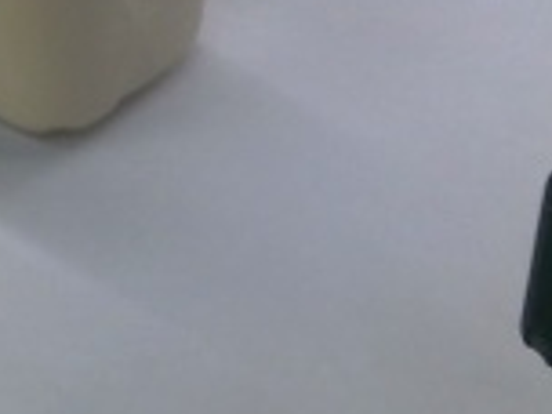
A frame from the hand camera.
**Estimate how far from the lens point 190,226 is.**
20.3 centimetres

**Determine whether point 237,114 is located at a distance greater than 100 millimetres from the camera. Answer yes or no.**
yes

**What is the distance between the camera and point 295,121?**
23.8 centimetres

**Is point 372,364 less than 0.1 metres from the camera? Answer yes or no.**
no

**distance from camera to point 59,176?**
21.0 centimetres

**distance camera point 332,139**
23.4 centimetres

